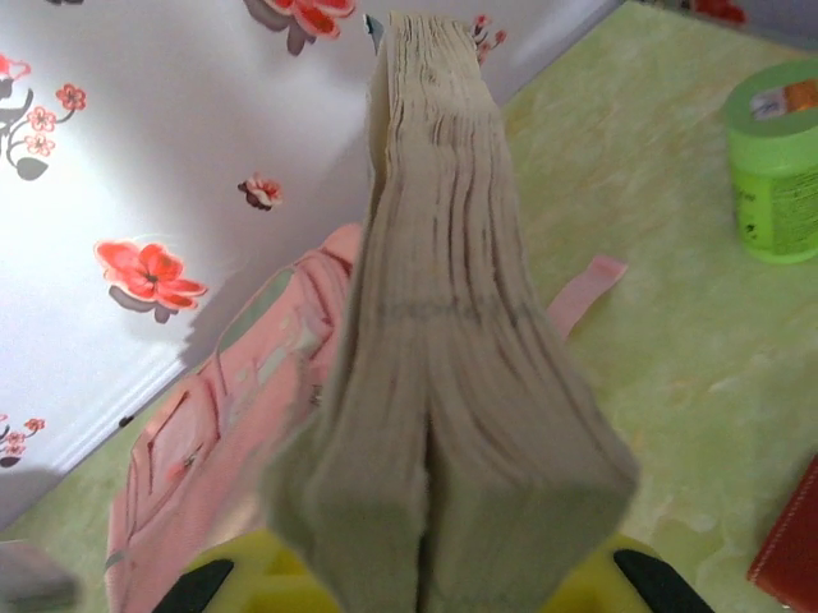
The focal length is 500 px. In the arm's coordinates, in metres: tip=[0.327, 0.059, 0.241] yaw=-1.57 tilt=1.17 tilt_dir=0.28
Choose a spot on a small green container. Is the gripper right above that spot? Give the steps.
Small green container: pixel (780, 165)
Spot straight below the gripper: (679, 610)
Gap right in the picture: about 0.116 m
Gap up in the picture: about 0.165 m
Picture right, in the arm's axes = (cos(yaw), sin(yaw)) = (cos(-1.57), sin(-1.57)) = (0.001, -1.000)
Picture up, in the arm's axes = (-sin(yaw), cos(yaw)) = (1.000, 0.001)
Move = gap right * picture right + gap up * picture up = 0.116 * (0.001, -1.000) + 0.165 * (1.000, 0.001) = (0.165, -0.116) m
Target = tip + move = (0.327, 0.059) + (0.165, -0.116) = (0.492, -0.057) m
Distance to move = sqrt(0.165^2 + (-0.116)^2) = 0.202 m
Lined up (within 0.02 m)? 0.202 >= 0.02, so no
